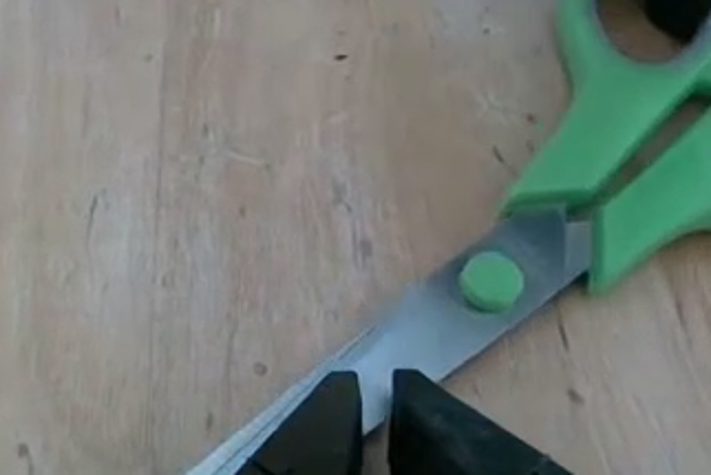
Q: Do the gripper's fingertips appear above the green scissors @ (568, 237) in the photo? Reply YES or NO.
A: NO
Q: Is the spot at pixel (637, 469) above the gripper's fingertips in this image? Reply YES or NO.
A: NO
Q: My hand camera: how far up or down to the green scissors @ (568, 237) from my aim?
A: up: 21 mm
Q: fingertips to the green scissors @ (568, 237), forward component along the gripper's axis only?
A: 15 mm
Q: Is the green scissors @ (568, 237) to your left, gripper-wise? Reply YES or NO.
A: NO
